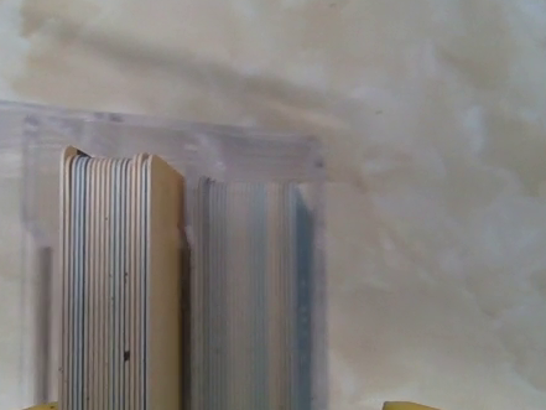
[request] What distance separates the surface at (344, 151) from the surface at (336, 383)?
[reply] Just about 8.0 centimeters.
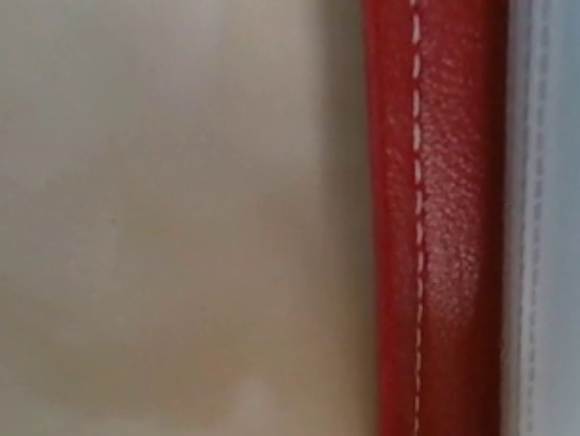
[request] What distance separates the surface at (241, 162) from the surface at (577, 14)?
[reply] Just about 3.6 centimeters.
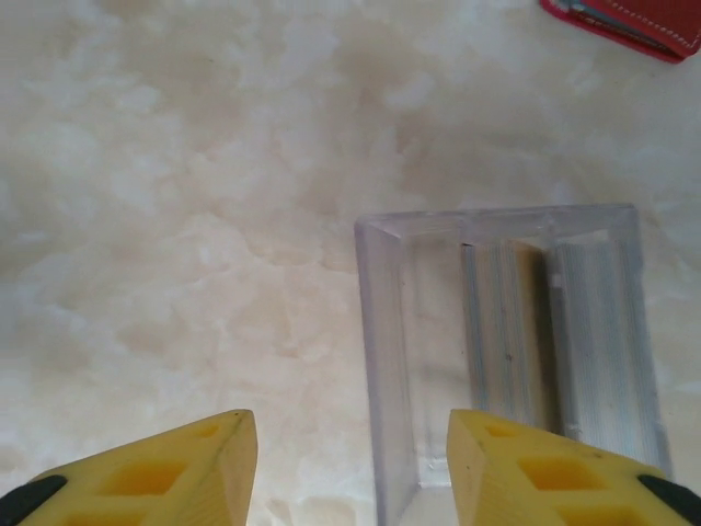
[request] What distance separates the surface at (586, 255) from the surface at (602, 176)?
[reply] Just about 8.0 centimeters.
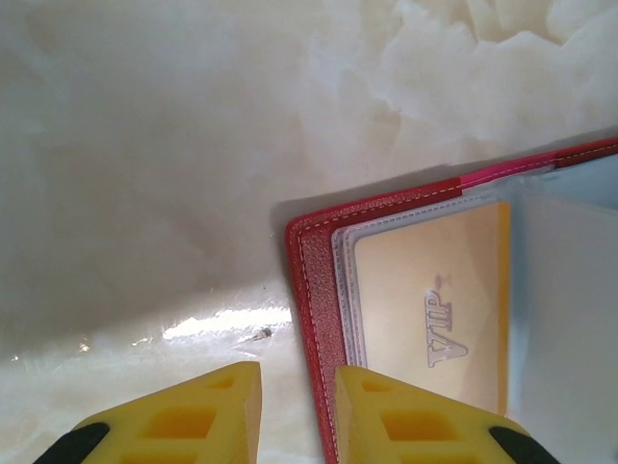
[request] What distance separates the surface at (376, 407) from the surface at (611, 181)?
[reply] Just about 13.7 centimeters.
